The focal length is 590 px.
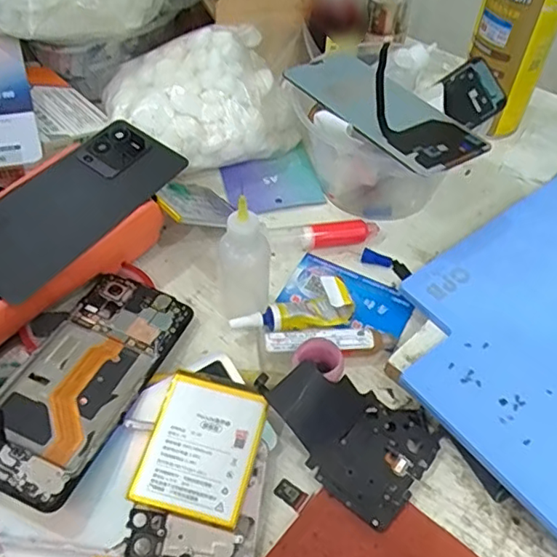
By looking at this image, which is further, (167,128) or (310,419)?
(167,128)

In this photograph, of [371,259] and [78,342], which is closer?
[78,342]

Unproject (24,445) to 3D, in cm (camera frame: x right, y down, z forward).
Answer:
(-14.0, 9.2, 32.3)

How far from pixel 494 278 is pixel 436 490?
0.152 m

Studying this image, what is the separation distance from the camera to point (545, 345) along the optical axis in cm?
37.2

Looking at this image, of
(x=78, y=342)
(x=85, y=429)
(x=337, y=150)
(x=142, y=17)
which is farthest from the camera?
(x=142, y=17)

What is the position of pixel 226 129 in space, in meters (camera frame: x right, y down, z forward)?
(-0.041, -0.118, 0.465)

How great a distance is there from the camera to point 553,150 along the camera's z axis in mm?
537

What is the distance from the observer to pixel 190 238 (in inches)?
18.02

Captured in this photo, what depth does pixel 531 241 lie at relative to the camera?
42.6 cm

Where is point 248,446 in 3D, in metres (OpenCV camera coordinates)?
(-0.017, 0.096, 0.335)

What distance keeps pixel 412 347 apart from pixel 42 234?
0.271m

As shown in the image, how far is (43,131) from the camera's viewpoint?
17.87 inches

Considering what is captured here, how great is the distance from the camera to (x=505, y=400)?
0.347m

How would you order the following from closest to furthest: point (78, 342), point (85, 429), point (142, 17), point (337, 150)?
point (85, 429) < point (78, 342) < point (337, 150) < point (142, 17)

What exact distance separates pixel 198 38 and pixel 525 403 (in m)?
0.369

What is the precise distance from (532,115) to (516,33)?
0.126 meters

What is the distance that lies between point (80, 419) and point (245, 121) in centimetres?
25.8

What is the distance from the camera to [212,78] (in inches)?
18.46

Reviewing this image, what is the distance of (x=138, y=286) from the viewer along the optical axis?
40.7 centimetres

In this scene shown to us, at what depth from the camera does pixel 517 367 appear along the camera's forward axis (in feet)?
1.185

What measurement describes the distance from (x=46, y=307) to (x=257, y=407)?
0.156m
